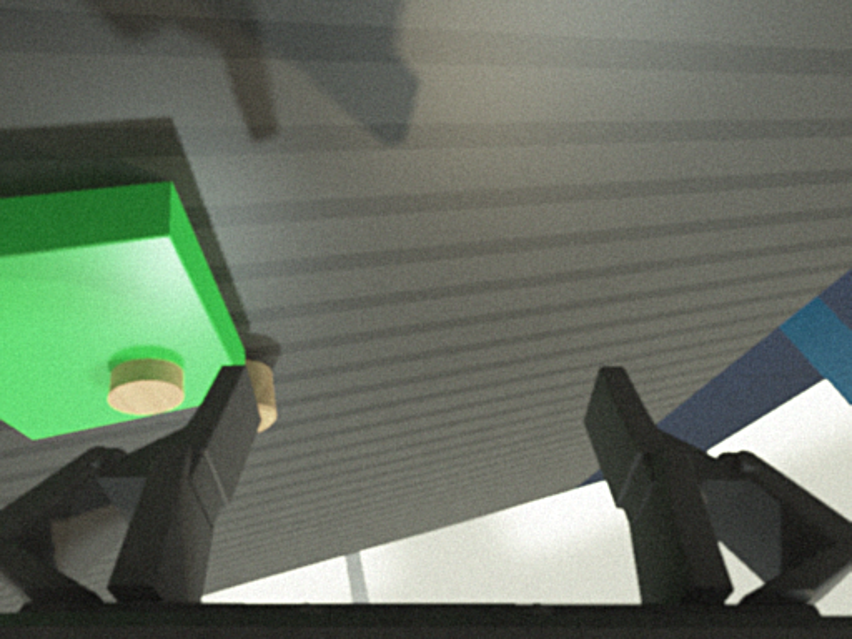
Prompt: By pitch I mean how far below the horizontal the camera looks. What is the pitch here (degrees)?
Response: 34

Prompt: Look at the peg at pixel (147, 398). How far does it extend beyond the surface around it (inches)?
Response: 0.4

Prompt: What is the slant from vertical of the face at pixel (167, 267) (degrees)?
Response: 90

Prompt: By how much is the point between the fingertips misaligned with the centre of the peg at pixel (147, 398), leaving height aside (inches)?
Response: 3.6

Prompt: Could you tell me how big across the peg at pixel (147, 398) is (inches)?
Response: 0.9

